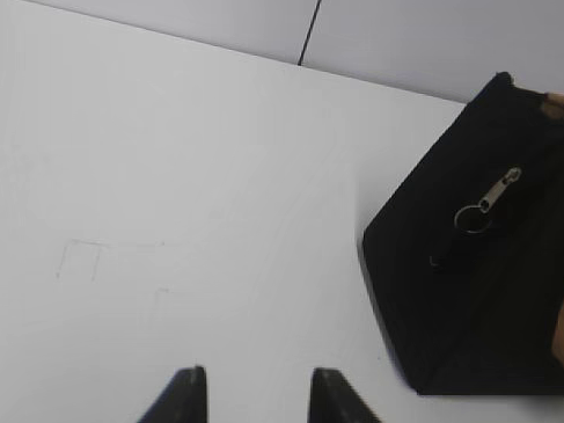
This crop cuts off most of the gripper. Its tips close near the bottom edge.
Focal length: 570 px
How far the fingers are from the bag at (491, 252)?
Around 22.9 centimeters, I'd say.

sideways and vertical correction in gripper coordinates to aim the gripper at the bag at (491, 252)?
You'd move 12.6 centimeters to the right and 3.2 centimeters down.

